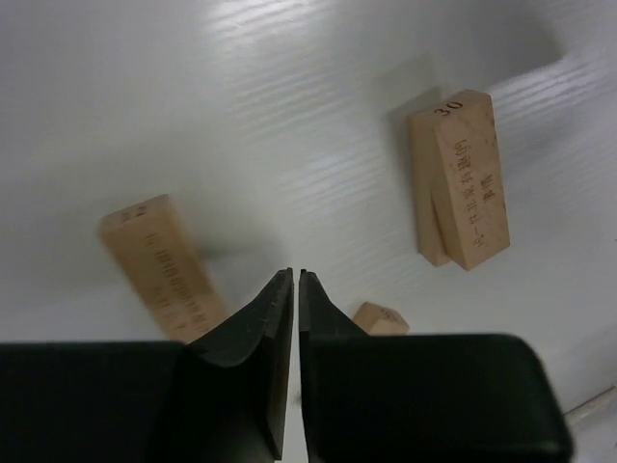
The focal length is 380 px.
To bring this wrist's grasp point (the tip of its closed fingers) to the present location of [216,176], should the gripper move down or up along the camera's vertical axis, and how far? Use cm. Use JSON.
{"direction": "up", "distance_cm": 4.0}

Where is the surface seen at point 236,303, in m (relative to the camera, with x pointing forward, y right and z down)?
(0.173, -0.034, 0.033)

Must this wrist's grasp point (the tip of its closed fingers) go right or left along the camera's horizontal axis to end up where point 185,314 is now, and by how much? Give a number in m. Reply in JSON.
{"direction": "left", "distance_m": 0.044}

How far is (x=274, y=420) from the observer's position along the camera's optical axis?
75 millimetres

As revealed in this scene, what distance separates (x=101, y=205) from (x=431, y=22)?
13.9cm

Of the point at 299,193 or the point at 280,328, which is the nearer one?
the point at 280,328

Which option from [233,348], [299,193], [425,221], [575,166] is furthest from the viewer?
[575,166]

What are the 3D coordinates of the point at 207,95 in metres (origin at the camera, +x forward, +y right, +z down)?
(0.128, -0.036, -0.047)

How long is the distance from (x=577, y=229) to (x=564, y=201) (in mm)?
30

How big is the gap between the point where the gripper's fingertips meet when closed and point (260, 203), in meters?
0.034

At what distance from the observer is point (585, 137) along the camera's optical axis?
0.646 feet

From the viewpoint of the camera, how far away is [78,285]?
14.4cm

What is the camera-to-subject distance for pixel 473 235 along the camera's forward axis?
0.541ft

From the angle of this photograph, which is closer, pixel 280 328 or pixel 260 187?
pixel 280 328

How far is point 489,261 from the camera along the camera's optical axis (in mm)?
218

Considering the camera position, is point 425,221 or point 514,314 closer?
point 425,221

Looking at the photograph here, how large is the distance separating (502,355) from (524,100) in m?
0.176

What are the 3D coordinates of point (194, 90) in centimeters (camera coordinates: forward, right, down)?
(12.6, -4.0, -4.8)

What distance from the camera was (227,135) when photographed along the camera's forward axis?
0.137m

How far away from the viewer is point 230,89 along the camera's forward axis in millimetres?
130

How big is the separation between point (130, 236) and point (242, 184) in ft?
0.146

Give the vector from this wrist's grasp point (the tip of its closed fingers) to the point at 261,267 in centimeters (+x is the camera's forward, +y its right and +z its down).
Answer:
(1.9, -1.6, -0.3)

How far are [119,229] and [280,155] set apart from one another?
6.3 centimetres

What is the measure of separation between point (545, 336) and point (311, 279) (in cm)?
23.5

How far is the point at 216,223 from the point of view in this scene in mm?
151

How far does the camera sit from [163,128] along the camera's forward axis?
5.06 inches

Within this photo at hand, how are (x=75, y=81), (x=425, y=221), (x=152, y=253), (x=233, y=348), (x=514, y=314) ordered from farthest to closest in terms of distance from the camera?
1. (x=514, y=314)
2. (x=425, y=221)
3. (x=152, y=253)
4. (x=75, y=81)
5. (x=233, y=348)
